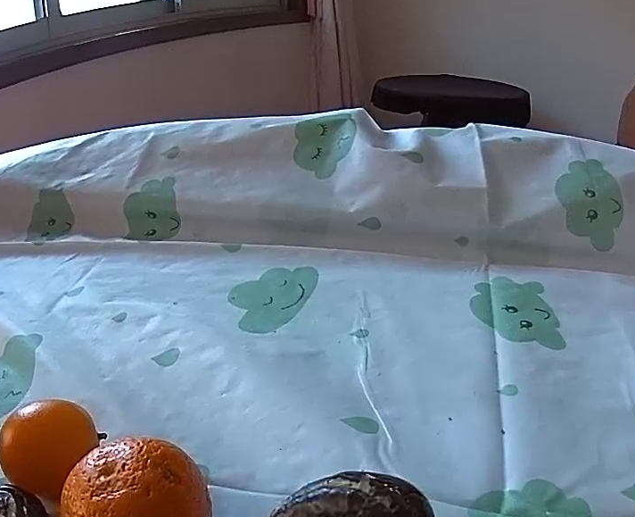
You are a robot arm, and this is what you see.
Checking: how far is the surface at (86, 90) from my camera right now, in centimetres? 139.0 centimetres
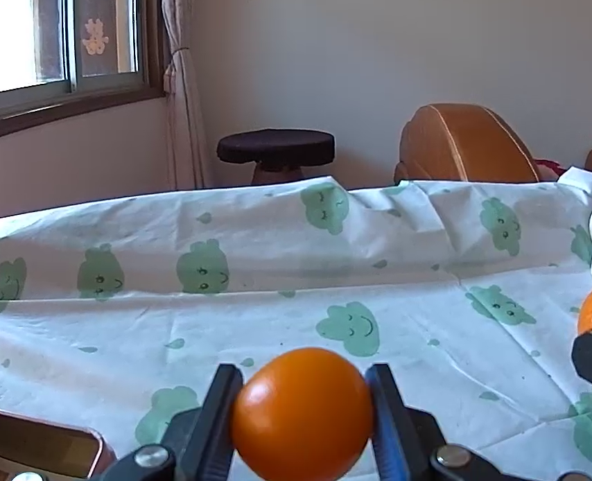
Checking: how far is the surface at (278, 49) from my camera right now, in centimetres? 227.7 centimetres
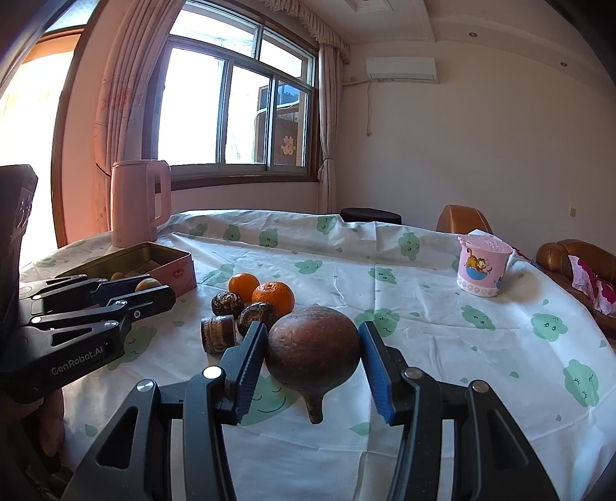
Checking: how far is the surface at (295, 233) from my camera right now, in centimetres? 47.9 centimetres
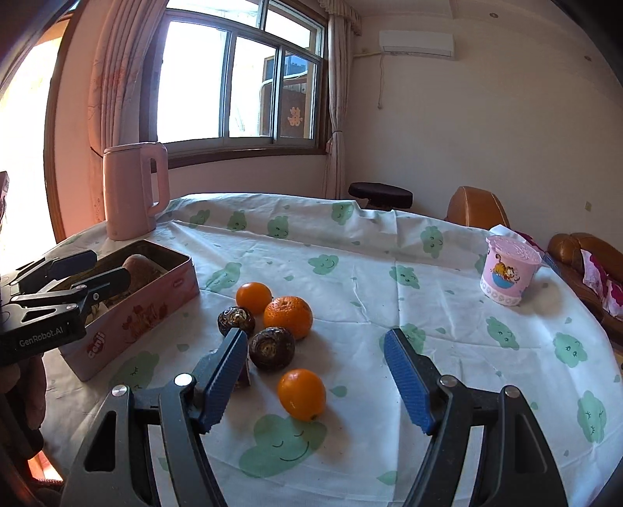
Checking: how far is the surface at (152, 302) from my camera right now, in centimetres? 21.1 centimetres
